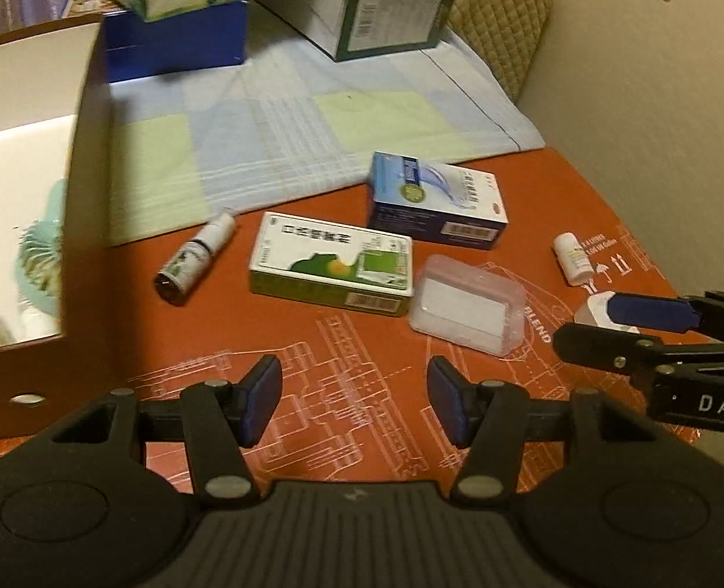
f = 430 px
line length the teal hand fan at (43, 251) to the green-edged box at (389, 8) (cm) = 49.8
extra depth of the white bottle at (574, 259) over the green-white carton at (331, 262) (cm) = 6.7
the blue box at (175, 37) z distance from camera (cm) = 39.4
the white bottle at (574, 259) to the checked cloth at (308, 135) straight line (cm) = 28.9
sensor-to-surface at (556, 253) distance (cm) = 39.9
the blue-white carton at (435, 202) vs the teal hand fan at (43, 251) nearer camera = teal hand fan
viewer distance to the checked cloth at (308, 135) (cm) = 41.4
